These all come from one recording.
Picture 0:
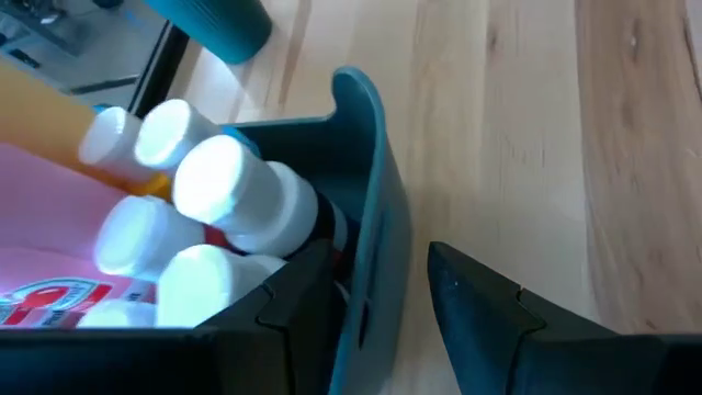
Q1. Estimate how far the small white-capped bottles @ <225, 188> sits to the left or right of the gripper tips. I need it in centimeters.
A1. left 4.6

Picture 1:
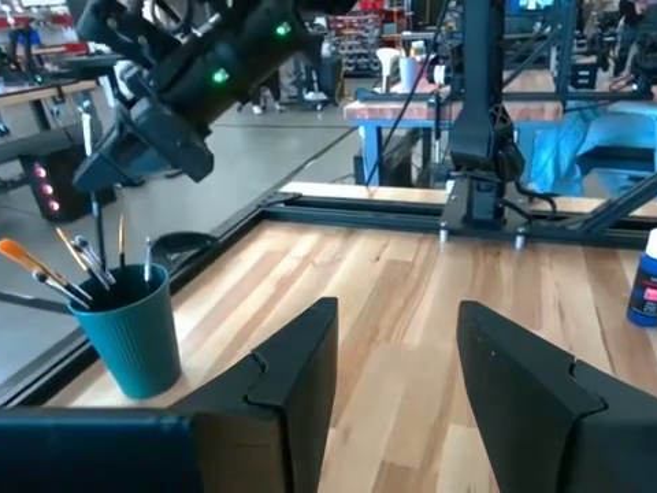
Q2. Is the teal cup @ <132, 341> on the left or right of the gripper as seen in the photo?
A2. left

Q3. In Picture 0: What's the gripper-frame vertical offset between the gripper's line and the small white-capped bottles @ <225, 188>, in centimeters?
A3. up 2.4

